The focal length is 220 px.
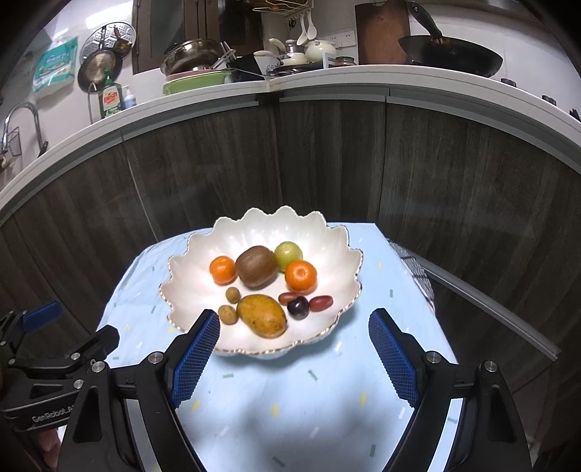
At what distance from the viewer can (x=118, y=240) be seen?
468 mm

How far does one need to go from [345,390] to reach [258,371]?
4.19 inches

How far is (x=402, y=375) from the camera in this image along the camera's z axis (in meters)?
0.070

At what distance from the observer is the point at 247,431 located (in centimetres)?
17.9

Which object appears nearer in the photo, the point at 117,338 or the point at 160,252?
the point at 117,338

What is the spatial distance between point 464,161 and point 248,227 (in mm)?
410

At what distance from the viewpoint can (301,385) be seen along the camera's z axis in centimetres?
22.5

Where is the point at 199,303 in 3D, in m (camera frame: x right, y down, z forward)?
(-0.144, 0.079, 0.312)

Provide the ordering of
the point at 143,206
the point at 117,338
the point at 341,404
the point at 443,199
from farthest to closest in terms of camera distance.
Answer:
1. the point at 143,206
2. the point at 443,199
3. the point at 341,404
4. the point at 117,338

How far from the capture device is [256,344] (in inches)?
10.19

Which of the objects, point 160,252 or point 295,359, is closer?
point 295,359

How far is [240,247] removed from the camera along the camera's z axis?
1.330 ft

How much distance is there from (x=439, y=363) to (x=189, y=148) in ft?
2.070

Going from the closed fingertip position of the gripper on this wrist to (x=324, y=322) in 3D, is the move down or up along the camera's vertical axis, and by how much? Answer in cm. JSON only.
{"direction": "down", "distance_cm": 5.1}

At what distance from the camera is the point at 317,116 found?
48.4cm

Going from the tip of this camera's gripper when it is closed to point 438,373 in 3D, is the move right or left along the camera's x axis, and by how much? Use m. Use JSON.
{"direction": "right", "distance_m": 0.051}

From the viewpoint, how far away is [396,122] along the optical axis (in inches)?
13.54

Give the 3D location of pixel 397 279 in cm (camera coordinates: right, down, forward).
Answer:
(16.6, 4.6, 33.3)

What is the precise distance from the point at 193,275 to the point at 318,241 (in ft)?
0.711

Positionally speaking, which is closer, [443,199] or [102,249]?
[443,199]

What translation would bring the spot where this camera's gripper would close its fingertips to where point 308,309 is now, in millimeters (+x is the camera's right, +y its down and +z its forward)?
(18, 42, 164)

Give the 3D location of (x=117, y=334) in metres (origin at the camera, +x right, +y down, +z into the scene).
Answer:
(-0.131, 0.062, 0.118)

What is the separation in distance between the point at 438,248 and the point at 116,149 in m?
0.762

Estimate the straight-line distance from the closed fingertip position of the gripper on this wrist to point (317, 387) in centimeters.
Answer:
15.2

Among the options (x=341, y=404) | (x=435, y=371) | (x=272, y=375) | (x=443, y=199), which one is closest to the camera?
(x=435, y=371)

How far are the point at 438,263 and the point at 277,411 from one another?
41.2 centimetres

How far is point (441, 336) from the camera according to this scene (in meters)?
0.238
